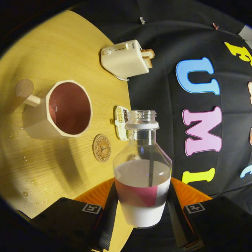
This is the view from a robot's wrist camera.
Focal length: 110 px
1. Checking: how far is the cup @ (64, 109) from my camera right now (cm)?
approximately 16.4 centimetres
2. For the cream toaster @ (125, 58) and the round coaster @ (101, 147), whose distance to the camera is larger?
the cream toaster
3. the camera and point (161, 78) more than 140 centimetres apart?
no
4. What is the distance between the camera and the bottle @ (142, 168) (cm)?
approximately 9.0 centimetres
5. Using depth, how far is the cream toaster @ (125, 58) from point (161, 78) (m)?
approximately 0.399 metres
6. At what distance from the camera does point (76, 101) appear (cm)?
approximately 15.5 centimetres
